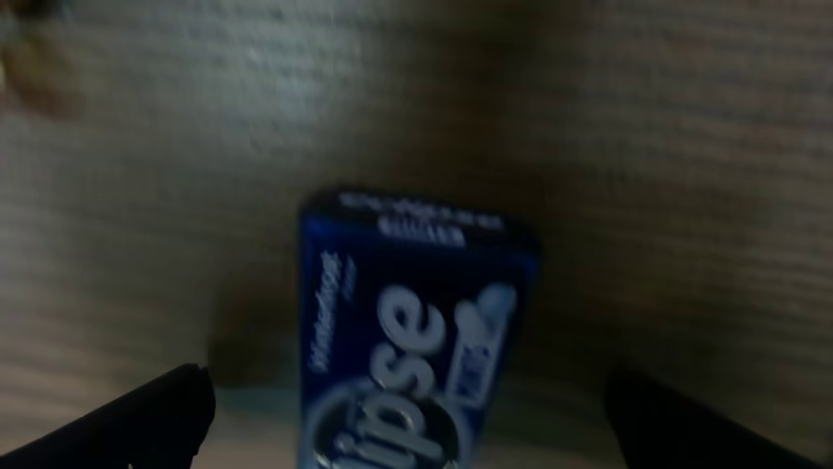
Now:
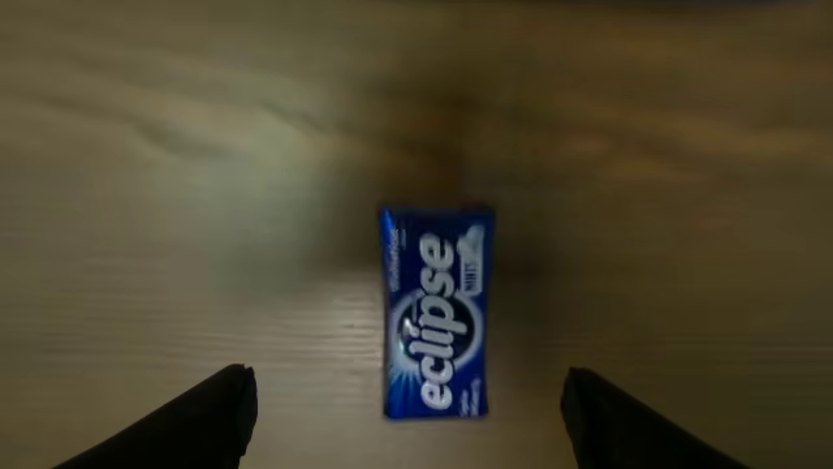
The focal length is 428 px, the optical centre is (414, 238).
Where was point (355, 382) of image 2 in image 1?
out of view
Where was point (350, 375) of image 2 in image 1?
out of view
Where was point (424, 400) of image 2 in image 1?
out of view
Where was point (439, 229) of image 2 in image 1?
moved
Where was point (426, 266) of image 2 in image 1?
moved
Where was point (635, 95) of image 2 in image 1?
out of view
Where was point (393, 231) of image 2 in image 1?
moved
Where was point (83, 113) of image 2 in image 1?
out of view
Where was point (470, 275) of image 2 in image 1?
moved
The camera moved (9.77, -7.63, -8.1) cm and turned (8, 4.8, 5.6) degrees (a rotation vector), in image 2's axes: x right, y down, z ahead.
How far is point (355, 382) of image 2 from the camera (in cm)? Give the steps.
In image 1: out of view, so can't triangulate
Depth by eye ~ 16.3 cm
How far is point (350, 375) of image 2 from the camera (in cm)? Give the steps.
In image 1: out of view, so can't triangulate
Depth by eye ~ 16.3 cm
